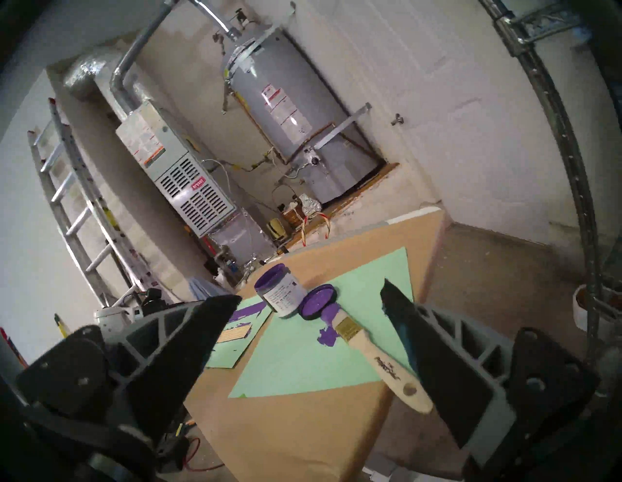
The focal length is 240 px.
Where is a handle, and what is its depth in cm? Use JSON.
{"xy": [400, 380], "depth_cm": 18.1}
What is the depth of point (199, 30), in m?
1.94
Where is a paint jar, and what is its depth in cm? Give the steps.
Position in the image: (277, 287)
Opposite edges: (267, 303), (295, 278)
Size in the image = √((295 - 267)² + (303 - 278)²) = 38 px
True size ≈ 6.5 cm
Depth = focal length × true size / size in the image = 240 × 6.5 / 38 = 41.1 cm
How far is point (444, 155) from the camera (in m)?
1.26
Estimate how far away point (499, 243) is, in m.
1.23
